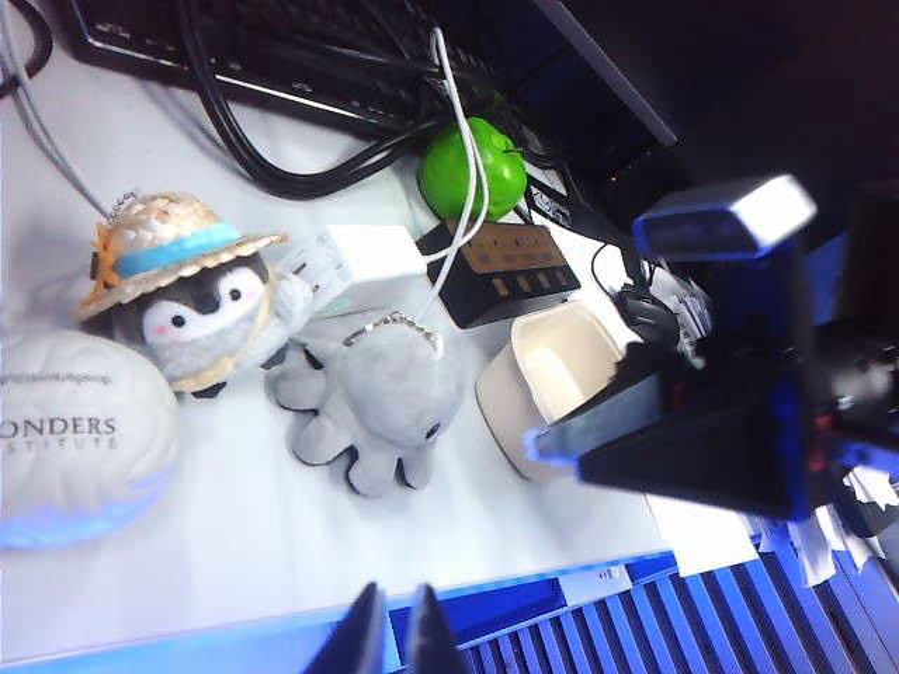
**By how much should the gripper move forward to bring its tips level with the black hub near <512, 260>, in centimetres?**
39.2 cm more.

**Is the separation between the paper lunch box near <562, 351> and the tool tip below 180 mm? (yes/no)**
no

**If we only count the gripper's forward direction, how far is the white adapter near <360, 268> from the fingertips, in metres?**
0.217 m in the pointing direction.

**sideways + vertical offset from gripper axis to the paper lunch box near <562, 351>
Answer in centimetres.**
To center the paper lunch box near <562, 351> on the tool axis, the gripper moves 8.8 cm right and 18.2 cm down.

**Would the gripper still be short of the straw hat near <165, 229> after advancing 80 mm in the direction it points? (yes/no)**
yes

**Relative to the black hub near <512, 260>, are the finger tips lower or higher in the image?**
In the image, the finger tips appear lower than the black hub near <512, 260>.

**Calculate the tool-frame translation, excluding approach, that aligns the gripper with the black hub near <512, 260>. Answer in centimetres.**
To line the gripper up with the black hub near <512, 260> in its own frame, it should move 4.4 cm right and 10.5 cm down.

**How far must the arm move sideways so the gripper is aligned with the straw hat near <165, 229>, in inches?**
Roughly 3.4 in left for the straw hat near <165, 229>.

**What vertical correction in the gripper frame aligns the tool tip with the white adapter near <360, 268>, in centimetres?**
The up/down offset of the white adapter near <360, 268> from the tool axis, in the tool frame, is 3.9 cm down.

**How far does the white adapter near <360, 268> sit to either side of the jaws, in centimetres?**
Looks like 4.1 cm left.

